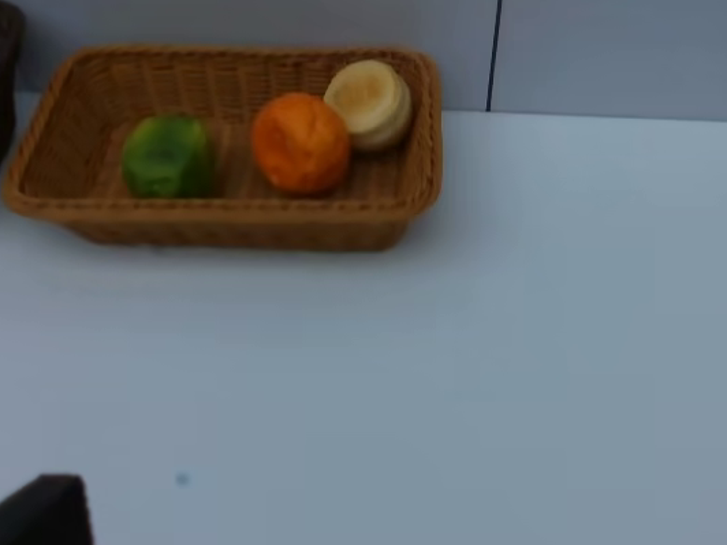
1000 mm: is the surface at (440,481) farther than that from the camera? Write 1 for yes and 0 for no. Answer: 0
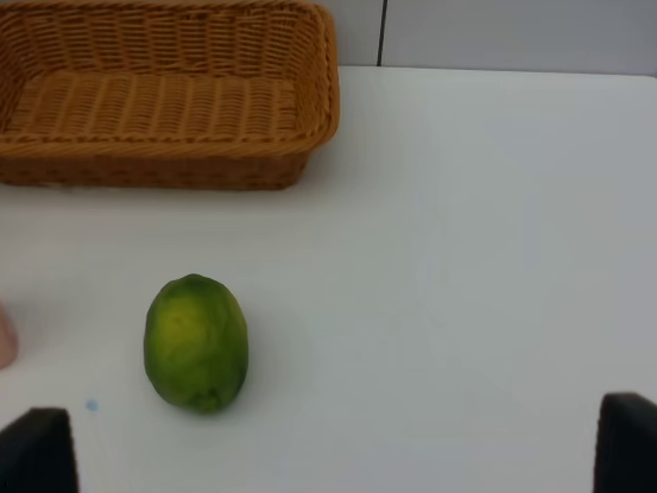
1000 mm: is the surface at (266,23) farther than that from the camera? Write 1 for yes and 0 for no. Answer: 0
